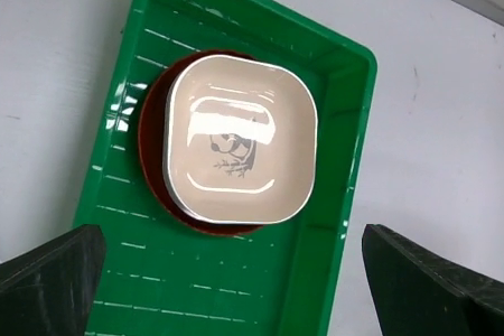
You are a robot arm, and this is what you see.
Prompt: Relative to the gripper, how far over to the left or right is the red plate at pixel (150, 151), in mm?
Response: 79 mm to the left

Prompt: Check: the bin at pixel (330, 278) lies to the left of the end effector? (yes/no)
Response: no

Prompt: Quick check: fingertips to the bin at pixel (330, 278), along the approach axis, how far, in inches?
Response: 4.4 in

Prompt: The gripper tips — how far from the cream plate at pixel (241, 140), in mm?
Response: 268 mm

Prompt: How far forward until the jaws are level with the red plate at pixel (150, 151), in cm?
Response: 18.2 cm

